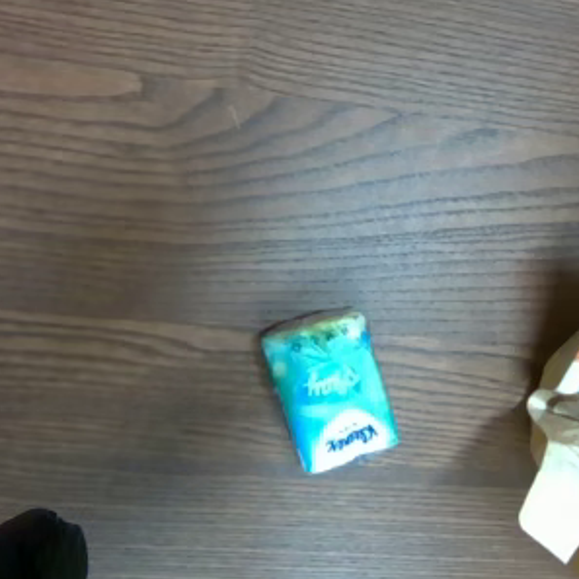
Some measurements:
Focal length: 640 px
Grasp planning: width of the teal packet?
2.0 inches
I'm curious how long the teal packet is.
3.0 inches
From the camera, how far is the teal packet?
12.2 inches
